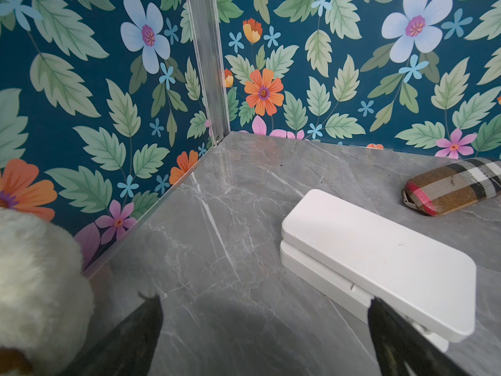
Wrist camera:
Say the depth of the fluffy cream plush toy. 4.5 in
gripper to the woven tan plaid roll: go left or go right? right
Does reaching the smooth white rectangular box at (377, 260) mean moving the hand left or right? right
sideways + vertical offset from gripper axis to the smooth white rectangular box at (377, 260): right by 3.4 in, then down by 1.3 in
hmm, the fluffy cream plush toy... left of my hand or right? left
